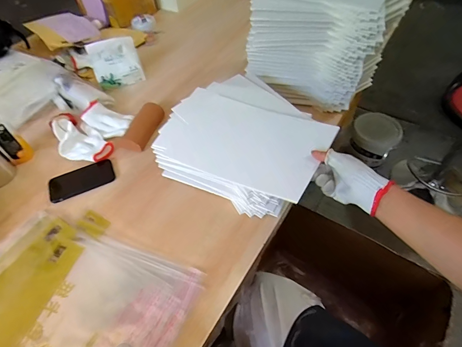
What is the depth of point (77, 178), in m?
0.695
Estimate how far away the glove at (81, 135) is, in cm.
77.8
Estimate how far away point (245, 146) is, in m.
0.604
